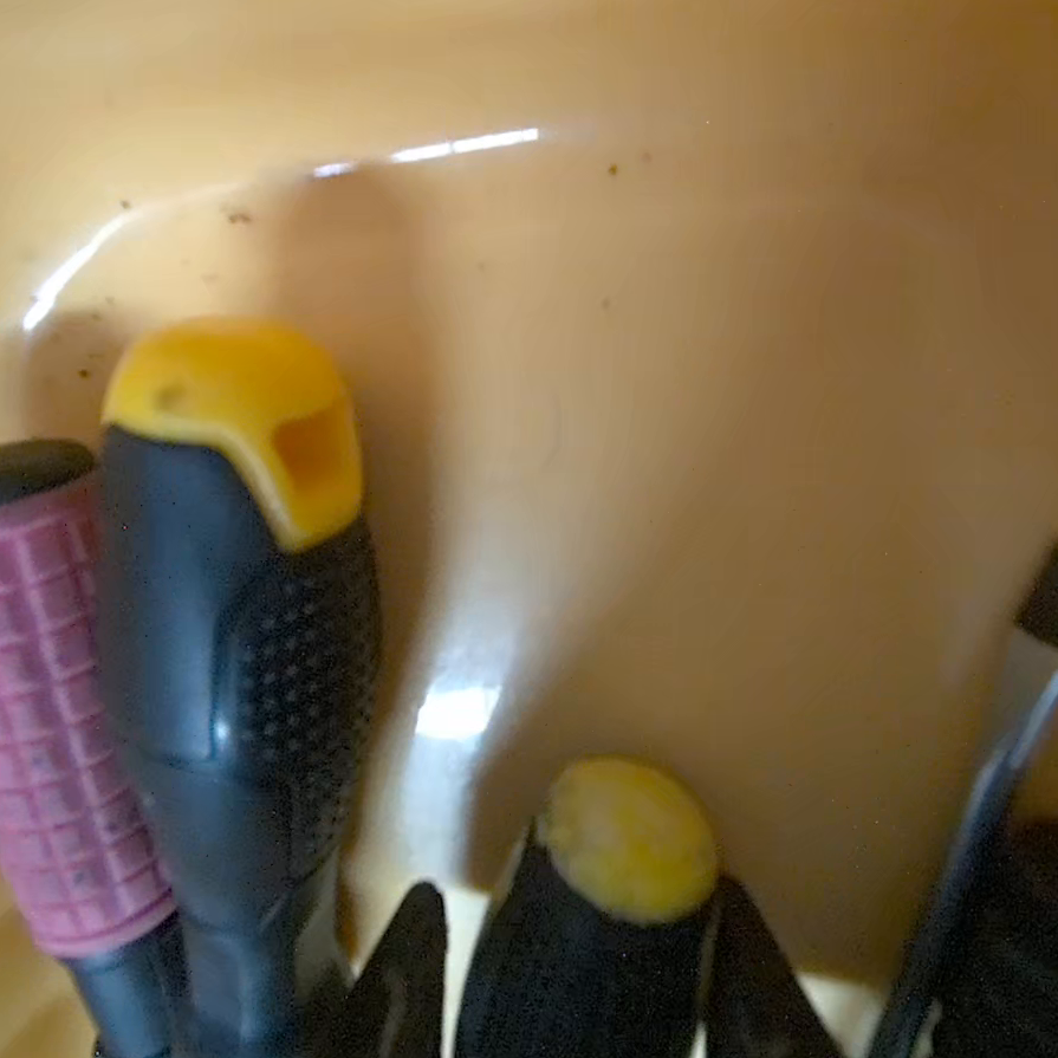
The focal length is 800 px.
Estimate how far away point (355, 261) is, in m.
0.084
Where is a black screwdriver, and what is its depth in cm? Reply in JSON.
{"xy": [621, 832], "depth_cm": 8.3}
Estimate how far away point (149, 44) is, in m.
0.071
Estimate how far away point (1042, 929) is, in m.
0.075
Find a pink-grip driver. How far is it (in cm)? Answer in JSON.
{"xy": [24, 702], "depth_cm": 8.0}
